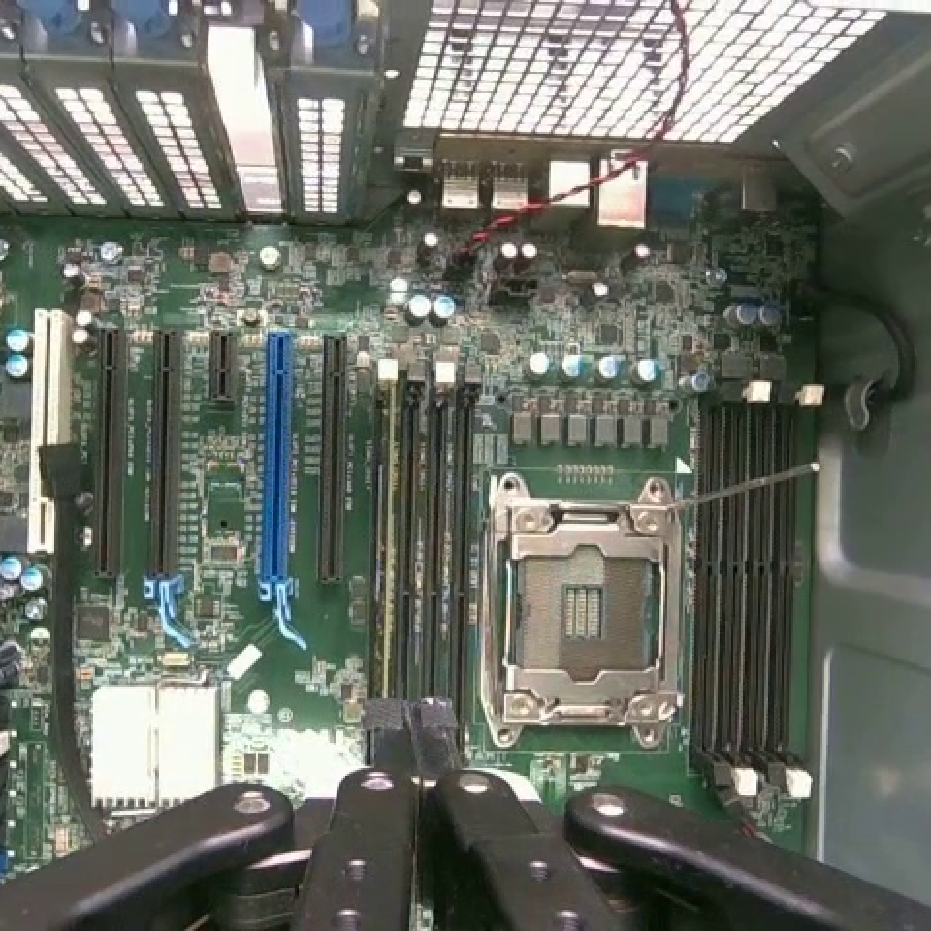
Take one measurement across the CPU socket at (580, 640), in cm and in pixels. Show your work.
True size ≈ 8.2 cm
Edges: (580, 503), (580, 724)
Size in the image = 724 − 503 = 221 px
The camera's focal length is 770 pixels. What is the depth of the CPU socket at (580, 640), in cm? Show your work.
Depth = focal length × true size / size in the image = 770 × 8.2 / 221 = 28.6 cm
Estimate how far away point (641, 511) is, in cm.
28.7
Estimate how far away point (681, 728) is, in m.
0.292
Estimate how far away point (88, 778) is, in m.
0.278
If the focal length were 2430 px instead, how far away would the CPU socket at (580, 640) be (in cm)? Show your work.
Depth = focal length × true size / size in the image = 2430 × 8.2 / 221 = 90.2 cm
